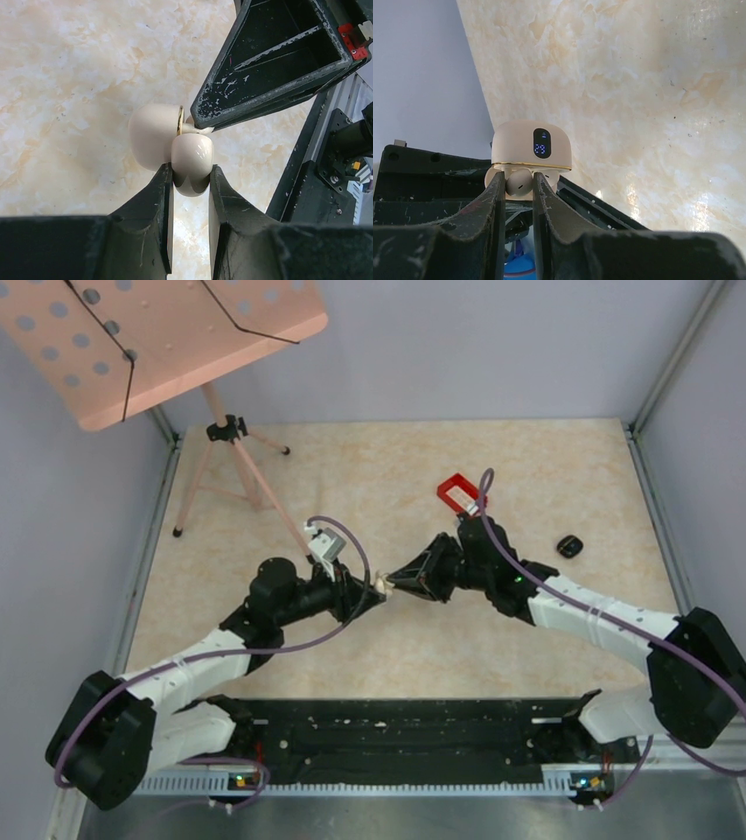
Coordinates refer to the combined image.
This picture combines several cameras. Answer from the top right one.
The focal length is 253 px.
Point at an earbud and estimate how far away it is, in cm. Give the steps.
Position in the image: (517, 184)
Edge pixels: (519, 170), (519, 196)
Span in the image = 196 - 170 = 26 px
Real span ≈ 1.5 cm
Distance = focal length × real span / span in the image = 253 × 1.5 / 26 = 14.6 cm
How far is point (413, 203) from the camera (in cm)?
19.0
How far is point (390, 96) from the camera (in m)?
0.618
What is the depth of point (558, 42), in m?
0.315
